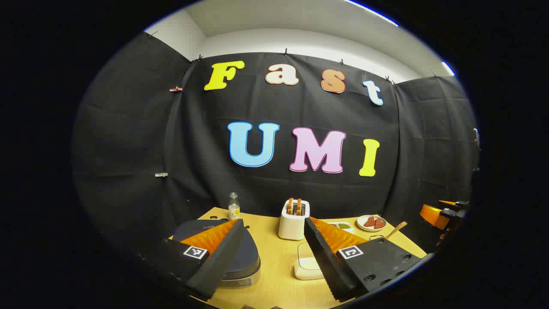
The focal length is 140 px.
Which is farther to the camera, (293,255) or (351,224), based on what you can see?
(351,224)

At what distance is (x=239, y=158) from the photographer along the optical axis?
0.851 metres

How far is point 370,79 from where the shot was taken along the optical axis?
0.803 m

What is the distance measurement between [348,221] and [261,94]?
111.3cm

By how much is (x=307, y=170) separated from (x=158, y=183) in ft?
3.466

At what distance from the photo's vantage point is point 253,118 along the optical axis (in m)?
0.861

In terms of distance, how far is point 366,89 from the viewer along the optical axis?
0.825m

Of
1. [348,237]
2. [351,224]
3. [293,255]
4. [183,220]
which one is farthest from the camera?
[183,220]

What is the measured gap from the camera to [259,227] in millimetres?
644

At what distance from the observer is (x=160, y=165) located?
74.4cm

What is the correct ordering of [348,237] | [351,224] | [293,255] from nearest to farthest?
[348,237] → [293,255] → [351,224]

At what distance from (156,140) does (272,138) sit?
835 mm

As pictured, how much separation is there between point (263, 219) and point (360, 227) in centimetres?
58.4

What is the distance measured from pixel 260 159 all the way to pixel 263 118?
0.299 m

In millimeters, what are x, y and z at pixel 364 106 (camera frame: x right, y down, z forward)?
(710, -453, 835)

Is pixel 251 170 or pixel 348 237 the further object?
pixel 251 170

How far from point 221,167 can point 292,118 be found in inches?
23.17

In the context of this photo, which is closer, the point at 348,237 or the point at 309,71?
the point at 348,237

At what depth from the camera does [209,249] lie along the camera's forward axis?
73 mm

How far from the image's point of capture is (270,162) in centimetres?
85.0

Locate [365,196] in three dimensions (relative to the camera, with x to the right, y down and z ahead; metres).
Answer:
(0.699, 0.342, 0.840)

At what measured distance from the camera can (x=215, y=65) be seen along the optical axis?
0.831 meters

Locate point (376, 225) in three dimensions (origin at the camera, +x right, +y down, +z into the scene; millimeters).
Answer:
(591, 447, 520)
